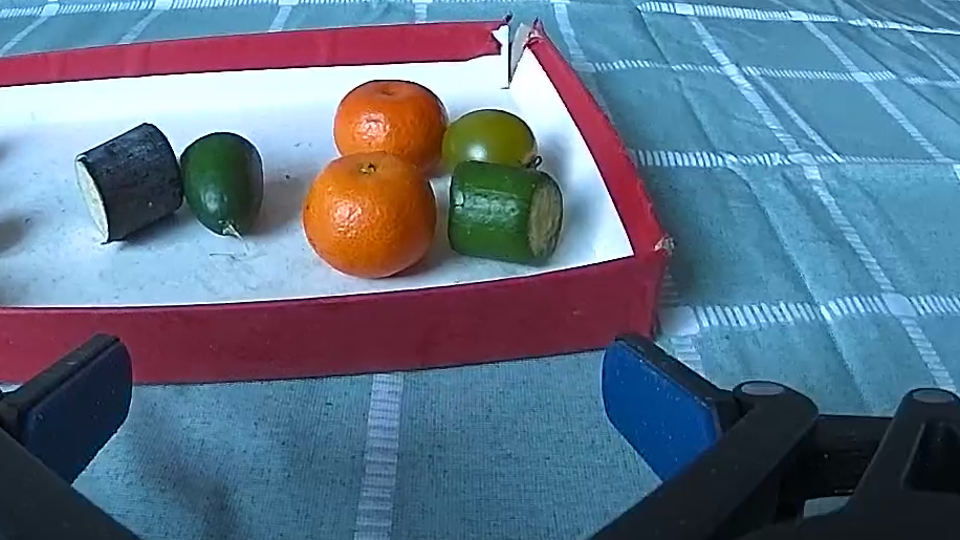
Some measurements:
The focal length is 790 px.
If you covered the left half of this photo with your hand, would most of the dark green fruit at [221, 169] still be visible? No
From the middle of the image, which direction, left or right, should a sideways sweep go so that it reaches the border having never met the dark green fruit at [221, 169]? Right
